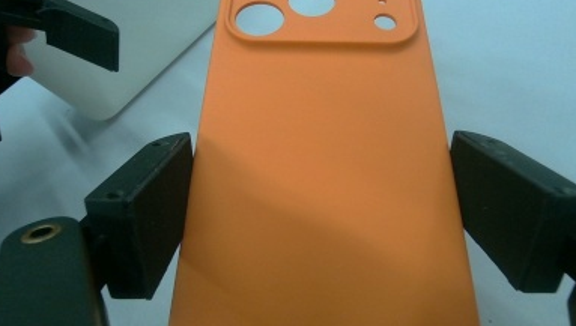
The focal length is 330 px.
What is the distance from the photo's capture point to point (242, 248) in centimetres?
8.2

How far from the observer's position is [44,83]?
245 millimetres

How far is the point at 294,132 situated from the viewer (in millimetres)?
88

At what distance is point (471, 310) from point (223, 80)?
0.282 feet

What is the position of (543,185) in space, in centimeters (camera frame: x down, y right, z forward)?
(0.4, 5.0, 6.2)

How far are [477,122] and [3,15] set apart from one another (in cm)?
23.9

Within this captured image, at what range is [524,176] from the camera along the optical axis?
0.066 metres

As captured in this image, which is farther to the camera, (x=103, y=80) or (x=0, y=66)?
(x=103, y=80)

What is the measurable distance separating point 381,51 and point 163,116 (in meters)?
0.218

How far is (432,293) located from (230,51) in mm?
85

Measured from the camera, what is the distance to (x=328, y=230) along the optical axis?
0.268 feet

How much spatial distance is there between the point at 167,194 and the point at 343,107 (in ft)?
0.166

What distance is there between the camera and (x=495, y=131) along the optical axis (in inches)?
6.37

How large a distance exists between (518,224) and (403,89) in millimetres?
45

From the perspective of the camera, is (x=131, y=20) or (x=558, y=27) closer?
(x=558, y=27)

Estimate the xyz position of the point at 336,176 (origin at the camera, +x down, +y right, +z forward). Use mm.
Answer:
(3, 13, 84)

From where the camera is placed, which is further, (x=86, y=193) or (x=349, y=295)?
(x=86, y=193)

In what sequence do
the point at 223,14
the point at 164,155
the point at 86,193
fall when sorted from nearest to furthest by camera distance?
1. the point at 164,155
2. the point at 223,14
3. the point at 86,193

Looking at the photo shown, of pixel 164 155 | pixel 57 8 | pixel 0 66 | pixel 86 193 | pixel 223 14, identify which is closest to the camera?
pixel 164 155

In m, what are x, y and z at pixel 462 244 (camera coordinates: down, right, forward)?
(0.020, 0.043, 0.079)

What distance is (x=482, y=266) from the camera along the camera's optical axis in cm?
13.3

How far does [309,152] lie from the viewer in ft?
0.282

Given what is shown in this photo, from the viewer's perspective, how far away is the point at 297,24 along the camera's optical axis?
0.333 ft
